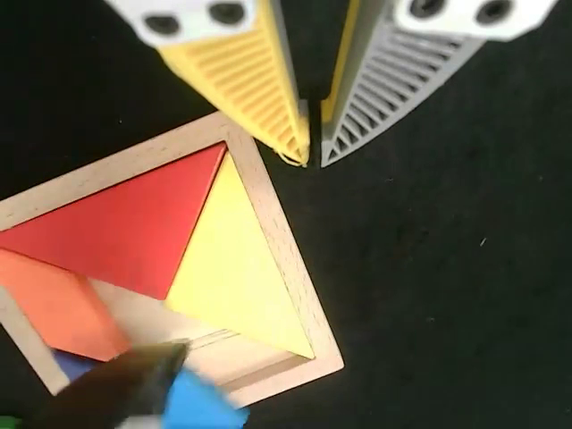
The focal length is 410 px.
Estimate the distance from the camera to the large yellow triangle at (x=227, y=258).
16.8 cm
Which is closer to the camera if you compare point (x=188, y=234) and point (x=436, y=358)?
point (x=188, y=234)
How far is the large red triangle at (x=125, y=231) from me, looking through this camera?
16.2 cm
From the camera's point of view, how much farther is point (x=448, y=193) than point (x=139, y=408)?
7.4 cm
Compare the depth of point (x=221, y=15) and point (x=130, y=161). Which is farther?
point (x=130, y=161)
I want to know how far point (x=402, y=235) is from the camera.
17.1 cm
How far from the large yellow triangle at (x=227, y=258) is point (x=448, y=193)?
9.5 cm
